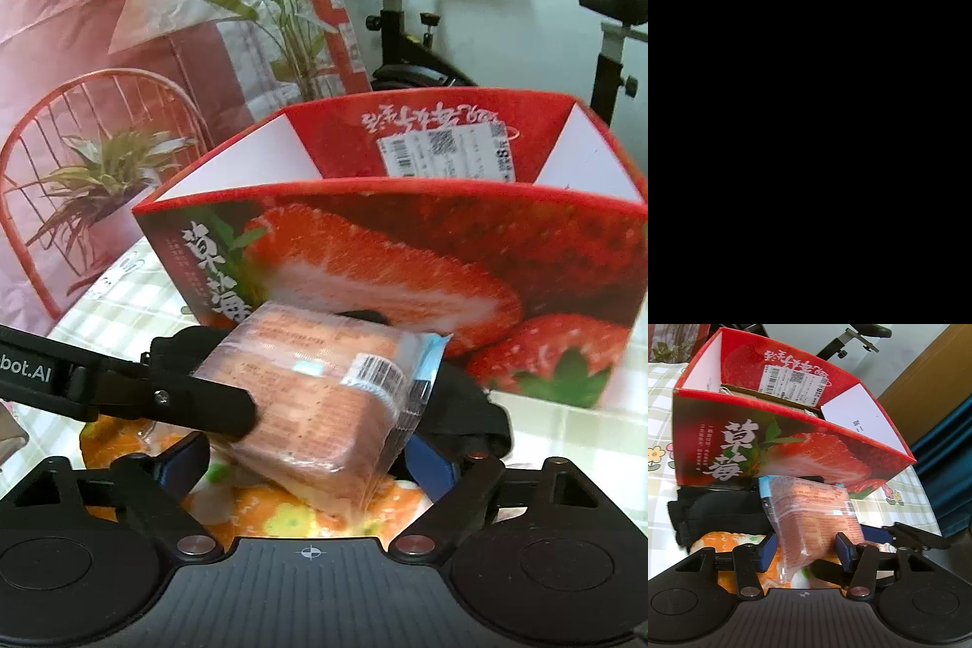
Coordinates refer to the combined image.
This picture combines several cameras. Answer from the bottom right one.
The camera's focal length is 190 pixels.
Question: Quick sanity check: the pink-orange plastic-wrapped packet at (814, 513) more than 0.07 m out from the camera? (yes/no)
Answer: yes

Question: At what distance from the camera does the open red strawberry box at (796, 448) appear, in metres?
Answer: roughly 0.175 m

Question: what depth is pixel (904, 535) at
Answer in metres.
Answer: roughly 0.192 m

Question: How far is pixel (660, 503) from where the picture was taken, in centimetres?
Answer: roughly 15.8 cm

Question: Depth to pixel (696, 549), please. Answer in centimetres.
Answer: roughly 12.8 cm

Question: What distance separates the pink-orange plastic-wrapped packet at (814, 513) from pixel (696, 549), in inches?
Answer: roughly 4.3 in

